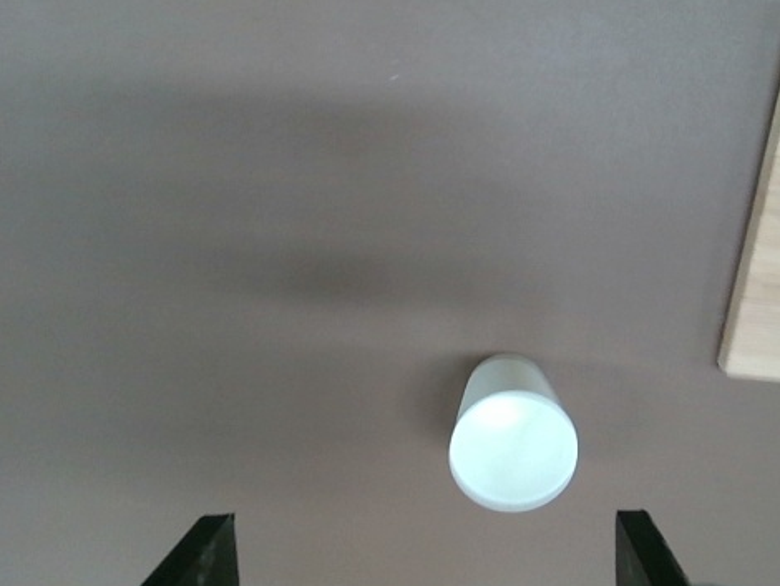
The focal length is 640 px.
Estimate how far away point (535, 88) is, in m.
0.397
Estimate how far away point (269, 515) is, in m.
0.487
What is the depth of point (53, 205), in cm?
41.8
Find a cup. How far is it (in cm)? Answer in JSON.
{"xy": [515, 444], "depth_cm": 37.5}
